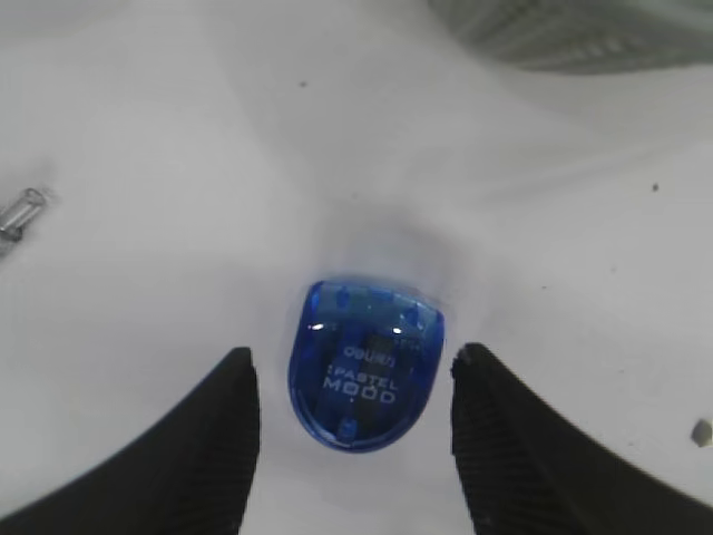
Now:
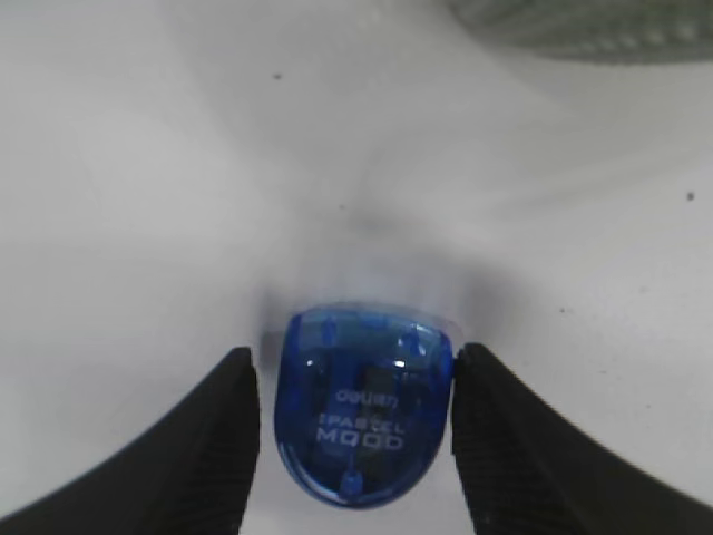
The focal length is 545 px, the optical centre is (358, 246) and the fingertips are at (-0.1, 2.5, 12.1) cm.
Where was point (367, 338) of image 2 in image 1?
[374, 310]
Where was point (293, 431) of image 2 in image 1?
[303, 379]
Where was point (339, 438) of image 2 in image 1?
[342, 388]
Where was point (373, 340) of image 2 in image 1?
[379, 312]
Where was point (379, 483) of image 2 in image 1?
[372, 431]
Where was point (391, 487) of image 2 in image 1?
[382, 435]
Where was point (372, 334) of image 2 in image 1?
[379, 305]
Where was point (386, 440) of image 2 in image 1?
[381, 394]
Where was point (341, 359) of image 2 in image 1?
[349, 326]
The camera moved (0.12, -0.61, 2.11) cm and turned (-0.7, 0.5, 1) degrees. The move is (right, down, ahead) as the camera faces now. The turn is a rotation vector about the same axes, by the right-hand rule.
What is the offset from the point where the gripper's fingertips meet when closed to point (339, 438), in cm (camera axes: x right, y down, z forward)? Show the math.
Match in image 1: (342, 388)
Lens distortion: small
Without the rotation = (342, 388) rotated by (0.7, -0.5, -1) degrees = (340, 381)
Parallax in y = 381 - 438 = -57 px
Pixels from centre = 381 - 246 = 135 px
Depth = (focal length · move down - pixels from centre · move ahead) / parallax = (545 · (-0.61) - 135 · 2.11) / (-57) = (-332.45 - 284.85) / (-57) = -617.3 / (-57) = 10.8 cm
Right of the camera = (x - centre x) · depth / focal length = (339 - 358) · 10.8 / 545 = -0.4 cm
Down from the camera = (y - centre y) · depth / focal length = (438 - 246) · 10.8 / 545 = 3.8 cm
Offset = (right, down, depth) - fingertips = (-0.4, 3.8, 10.8) - (-0.1, 2.5, 12.1) = (-0.3, 1.3, -1.3) cm
Between the fingers? yes
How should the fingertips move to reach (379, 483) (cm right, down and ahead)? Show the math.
Match in image 1: (372, 431)
Lens distortion: small
Without the rotation = (372, 431) rotated by (0.7, -0.5, -1) degrees = (370, 423)
Parallax in y = 423 - 483 = -60 px
Pixels from centre = 423 - 246 = 177 px
Depth = (focal length · move down - pixels from centre · move ahead) / parallax = (545 · (-0.61) - 177 · 2.11) / (-60) = (-332.45 - 373.47) / (-60) = -705.92 / (-60) = 11.8 cm
Right of the camera = (x - centre x) · depth / focal length = (379 - 358) · 11.8 / 545 = 0.5 cm
Down from the camera = (y - centre y) · depth / focal length = (483 - 246) · 11.8 / 545 = 5.1 cm
Offset = (right, down, depth) - fingertips = (0.5, 5.1, 11.8) - (-0.1, 2.5, 12.1) = (0.6, 2.6, -0.3) cm
Between the fingers? no
